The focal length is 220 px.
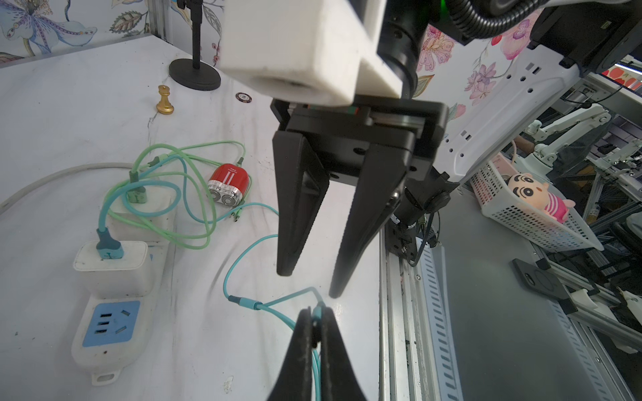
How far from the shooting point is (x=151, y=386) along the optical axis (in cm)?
21.1

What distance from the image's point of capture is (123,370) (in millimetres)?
210

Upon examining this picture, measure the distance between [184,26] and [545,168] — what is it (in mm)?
1528

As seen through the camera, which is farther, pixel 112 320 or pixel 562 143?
pixel 562 143

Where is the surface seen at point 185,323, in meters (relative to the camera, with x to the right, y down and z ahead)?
(-0.147, 0.133, 0.250)

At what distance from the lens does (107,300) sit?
214mm

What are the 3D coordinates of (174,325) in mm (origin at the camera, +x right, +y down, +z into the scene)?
(-156, 132, 245)

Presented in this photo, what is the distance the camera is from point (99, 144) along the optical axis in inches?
13.53

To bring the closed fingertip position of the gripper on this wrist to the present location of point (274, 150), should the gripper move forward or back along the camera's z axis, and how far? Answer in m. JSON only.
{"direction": "forward", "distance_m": 0.029}

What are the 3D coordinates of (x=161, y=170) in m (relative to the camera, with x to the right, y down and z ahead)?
(-0.247, -0.037, 0.356)

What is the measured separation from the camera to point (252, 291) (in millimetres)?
297

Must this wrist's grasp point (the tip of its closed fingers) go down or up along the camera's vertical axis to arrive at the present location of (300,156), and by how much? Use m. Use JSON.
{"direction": "up", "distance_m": 0.070}

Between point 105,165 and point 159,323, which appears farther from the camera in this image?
point 105,165

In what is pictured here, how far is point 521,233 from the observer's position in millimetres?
669

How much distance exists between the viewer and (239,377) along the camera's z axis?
239 mm

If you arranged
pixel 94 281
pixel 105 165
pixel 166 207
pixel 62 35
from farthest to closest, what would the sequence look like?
pixel 62 35
pixel 105 165
pixel 166 207
pixel 94 281

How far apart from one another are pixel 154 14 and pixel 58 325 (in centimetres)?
75.5

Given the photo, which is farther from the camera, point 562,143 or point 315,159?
point 562,143

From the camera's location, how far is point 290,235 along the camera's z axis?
12.4cm

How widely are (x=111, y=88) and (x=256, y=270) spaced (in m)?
0.43

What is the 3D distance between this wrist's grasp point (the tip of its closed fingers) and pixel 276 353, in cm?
21.5

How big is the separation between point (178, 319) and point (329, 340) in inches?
9.87

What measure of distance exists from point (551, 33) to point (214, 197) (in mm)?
495

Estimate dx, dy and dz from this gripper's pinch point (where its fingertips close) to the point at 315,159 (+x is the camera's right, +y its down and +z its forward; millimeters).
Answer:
(-2, -71, 42)

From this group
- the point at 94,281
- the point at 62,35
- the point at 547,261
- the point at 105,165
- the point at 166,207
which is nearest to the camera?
the point at 94,281

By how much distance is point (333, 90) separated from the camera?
0.06 m

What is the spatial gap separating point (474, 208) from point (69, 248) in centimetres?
87.0
